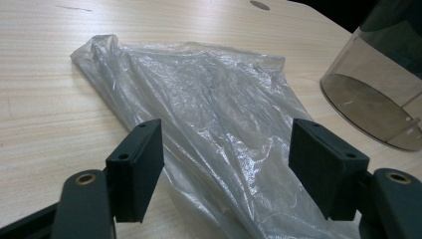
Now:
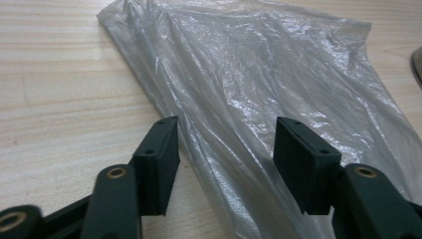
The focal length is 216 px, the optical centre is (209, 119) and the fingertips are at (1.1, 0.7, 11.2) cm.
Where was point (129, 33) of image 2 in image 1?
[96, 67]
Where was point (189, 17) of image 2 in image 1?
[145, 56]
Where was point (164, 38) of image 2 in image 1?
[125, 70]
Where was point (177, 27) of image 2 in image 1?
[135, 62]
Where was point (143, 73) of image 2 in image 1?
[107, 94]
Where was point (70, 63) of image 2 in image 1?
[47, 89]
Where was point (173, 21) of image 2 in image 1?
[132, 58]
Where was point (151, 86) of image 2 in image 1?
[112, 102]
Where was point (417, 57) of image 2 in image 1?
[323, 80]
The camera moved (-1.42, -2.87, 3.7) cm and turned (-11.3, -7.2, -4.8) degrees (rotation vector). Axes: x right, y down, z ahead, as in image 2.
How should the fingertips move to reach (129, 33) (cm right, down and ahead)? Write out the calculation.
Match in image 1: (96, 67)
Lens distortion: small
Without the rotation = (96, 67) rotated by (11.3, 7.2, 4.8) degrees = (128, 15)
Disparity in y = 15 - 33 = -18 px
Pixels from centre = 15 - 119 = -104 px
Depth = (focal length * move down - pixels from centre * move ahead) / disparity = (216 * (-2.87) - (-104) * 3.7) / (-18) = (-619.92 - (-384.8)) / (-18) = -235.12 / (-18) = 13.1 cm
Right of the camera = (x - centre x) * depth / focal length = (129 - 209) * 13.1 / 216 = -4.9 cm
Down from the camera = (y - centre y) * depth / focal length = (33 - 119) * 13.1 / 216 = -5.2 cm
Offset = (right, down, depth) - fingertips = (-4.9, -5.2, 13.1) - (1.1, 0.7, 11.2) = (-6.0, -5.9, 1.9) cm
Between the fingers? no
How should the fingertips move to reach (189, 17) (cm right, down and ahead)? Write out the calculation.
Match in image 1: (145, 56)
Lens distortion: small
Without the rotation = (145, 56) rotated by (11.3, 7.2, 4.8) degrees = (177, 4)
Disparity in y = 4 - 17 = -13 px
Pixels from centre = 4 - 119 = -115 px
Depth = (focal length * move down - pixels from centre * move ahead) / disparity = (216 * (-2.87) - (-115) * 3.7) / (-13) = (-619.92 - (-425.5)) / (-13) = -194.42 / (-13) = 15.0 cm
Right of the camera = (x - centre x) * depth / focal length = (189 - 209) * 15.0 / 216 = -1.4 cm
Down from the camera = (y - centre y) * depth / focal length = (17 - 119) * 15.0 / 216 = -7.1 cm
Offset = (right, down, depth) - fingertips = (-1.4, -7.1, 15.0) - (1.1, 0.7, 11.2) = (-2.5, -7.8, 3.8) cm
Between the fingers? no
